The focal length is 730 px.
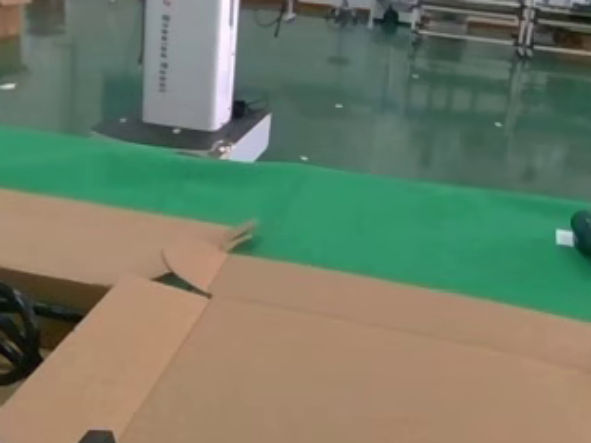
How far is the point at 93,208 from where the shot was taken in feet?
2.203

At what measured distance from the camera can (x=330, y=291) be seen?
44.9 centimetres

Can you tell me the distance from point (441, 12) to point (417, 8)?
8.63 inches

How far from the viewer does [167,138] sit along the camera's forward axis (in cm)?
252.1

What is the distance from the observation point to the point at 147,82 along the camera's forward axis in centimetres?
258.0

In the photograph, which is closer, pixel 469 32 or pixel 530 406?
pixel 530 406

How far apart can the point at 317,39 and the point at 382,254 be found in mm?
5366

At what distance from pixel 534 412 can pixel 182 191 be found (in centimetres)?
45.1

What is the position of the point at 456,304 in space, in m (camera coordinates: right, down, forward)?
(0.098, 0.050, 0.447)

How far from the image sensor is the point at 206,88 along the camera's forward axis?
2562mm

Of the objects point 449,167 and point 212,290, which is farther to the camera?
point 449,167

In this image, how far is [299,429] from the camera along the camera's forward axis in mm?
343

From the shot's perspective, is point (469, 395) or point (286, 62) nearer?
point (469, 395)

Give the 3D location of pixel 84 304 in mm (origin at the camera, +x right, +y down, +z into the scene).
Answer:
(-129, 50, 456)

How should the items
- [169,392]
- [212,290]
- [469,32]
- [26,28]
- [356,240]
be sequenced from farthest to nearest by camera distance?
[469,32] > [26,28] > [356,240] > [212,290] > [169,392]

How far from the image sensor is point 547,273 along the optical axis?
2.053 ft

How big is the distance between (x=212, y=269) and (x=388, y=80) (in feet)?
14.681

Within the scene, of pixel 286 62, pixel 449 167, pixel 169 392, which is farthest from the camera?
pixel 286 62

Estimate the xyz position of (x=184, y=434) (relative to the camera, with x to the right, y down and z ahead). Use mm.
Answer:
(-49, 94, 333)

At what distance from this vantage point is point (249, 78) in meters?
4.528

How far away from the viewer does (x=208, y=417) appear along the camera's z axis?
344 mm

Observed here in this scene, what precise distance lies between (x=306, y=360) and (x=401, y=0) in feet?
20.887

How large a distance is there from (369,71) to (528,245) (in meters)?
4.418
